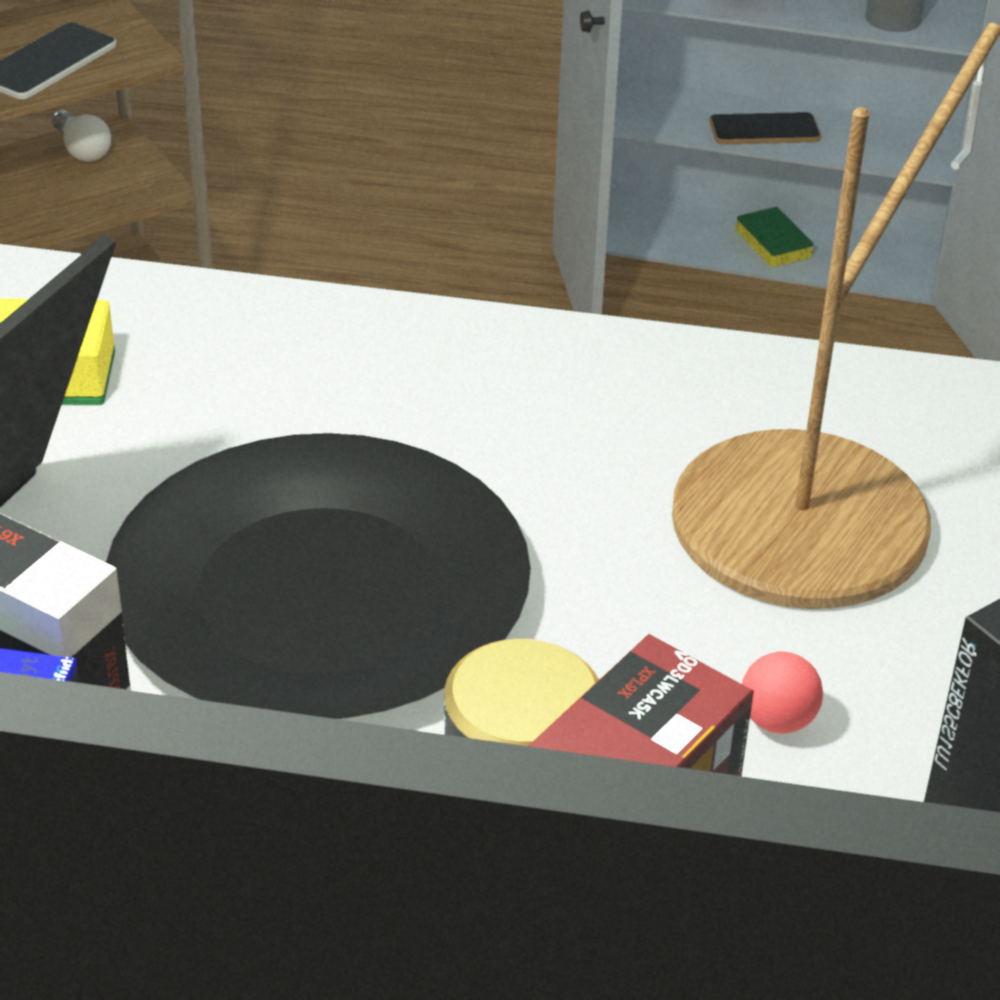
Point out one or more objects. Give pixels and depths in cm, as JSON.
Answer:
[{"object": "plate", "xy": [318, 574], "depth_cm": 120.3}, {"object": "hex key", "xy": [970, 126], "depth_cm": 125.1}]

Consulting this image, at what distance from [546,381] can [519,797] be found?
83.1 centimetres

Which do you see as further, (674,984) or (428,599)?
(428,599)

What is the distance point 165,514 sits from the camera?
1.221m

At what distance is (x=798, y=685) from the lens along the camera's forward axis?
1.097 metres

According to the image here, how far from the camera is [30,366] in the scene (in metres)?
1.128

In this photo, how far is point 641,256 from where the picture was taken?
312.9cm

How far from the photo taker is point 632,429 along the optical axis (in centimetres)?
131.5

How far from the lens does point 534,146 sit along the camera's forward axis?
11.036 ft

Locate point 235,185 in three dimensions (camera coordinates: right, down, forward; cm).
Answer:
(-40.1, -47.7, 325.9)

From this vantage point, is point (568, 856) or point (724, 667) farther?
point (724, 667)

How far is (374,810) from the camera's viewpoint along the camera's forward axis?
540 millimetres

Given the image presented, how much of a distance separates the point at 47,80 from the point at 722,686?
5.541 ft

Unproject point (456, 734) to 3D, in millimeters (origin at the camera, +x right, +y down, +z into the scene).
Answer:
(-20, 107, 982)

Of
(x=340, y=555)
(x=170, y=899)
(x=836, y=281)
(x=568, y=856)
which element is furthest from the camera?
(x=340, y=555)

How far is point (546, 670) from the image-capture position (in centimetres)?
100.1

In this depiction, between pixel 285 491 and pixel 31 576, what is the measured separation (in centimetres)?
30.9

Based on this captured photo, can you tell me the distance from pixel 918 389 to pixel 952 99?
0.720ft
